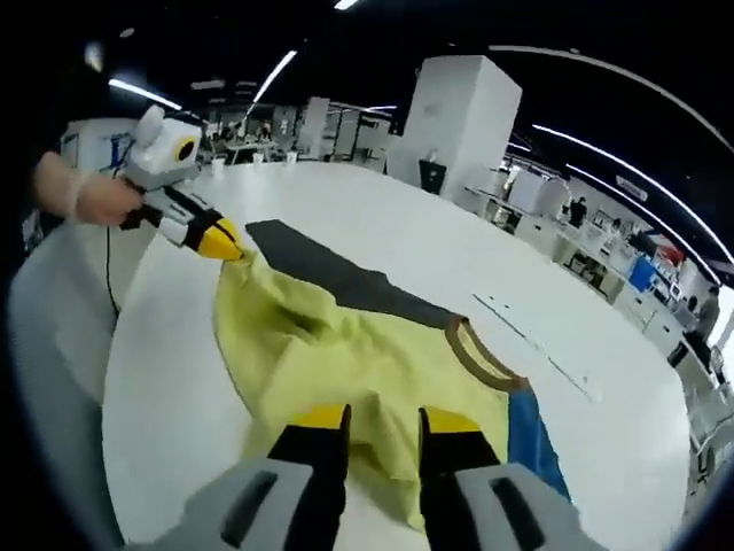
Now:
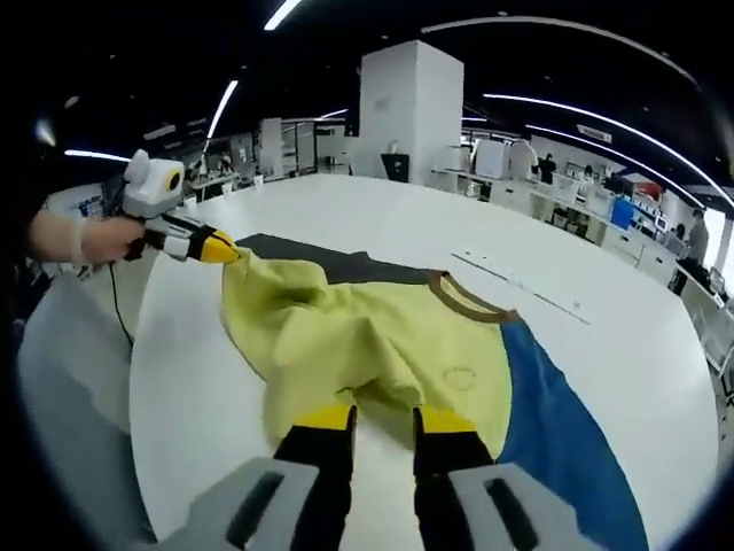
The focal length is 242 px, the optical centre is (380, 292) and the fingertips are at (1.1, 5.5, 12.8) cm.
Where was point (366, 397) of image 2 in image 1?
[358, 457]
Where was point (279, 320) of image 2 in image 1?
[275, 346]
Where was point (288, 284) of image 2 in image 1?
[291, 306]
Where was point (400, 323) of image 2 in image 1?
[406, 372]
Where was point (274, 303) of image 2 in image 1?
[275, 318]
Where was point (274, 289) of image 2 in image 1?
[276, 306]
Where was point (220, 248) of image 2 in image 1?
[222, 242]
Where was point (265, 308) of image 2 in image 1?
[264, 321]
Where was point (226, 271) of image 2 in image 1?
[225, 269]
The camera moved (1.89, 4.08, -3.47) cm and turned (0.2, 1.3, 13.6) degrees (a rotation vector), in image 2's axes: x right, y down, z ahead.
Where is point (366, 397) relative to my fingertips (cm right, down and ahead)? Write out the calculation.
Match in image 1: (358, 457)
Lens distortion: too large to triangulate
Depth ≈ 19.6 cm
Right of the camera ≈ -1.2 cm
Down from the camera ≈ 9.1 cm
Offset = (right, down, depth) − fingertips = (-1.2, 9.1, 19.6) − (1.1, 5.5, 12.8) = (-2.3, 3.6, 6.8) cm
Would closing now pinch that exact spot? no
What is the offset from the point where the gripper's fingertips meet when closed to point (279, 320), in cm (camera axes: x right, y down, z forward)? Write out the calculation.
Match in image 1: (275, 346)
Lens distortion: small
Corrected for the turn = (275, 346) rotated by (-0.2, -1.3, -13.6) degrees = (284, 371)
Disparity in y = 371 − 320 = 51 px
Pixels from centre = 371 − 292 = 79 px
Depth = (focal length × move down − pixels from centre × move ahead) / disparity = (242 × 4.08 − 79 × (-3.47)) / 51 = (987.36 − (-274.13)) / 51 = 1261.49 / 51 = 24.7 cm
Right of the camera ≈ -11.0 cm
Down from the camera ≈ 3.1 cm
Offset = (right, down, depth) − fingertips = (-11.0, 3.1, 24.7) − (1.1, 5.5, 12.8) = (-12.1, -2.4, 11.9) cm
Would closing now pinch that exact spot? no
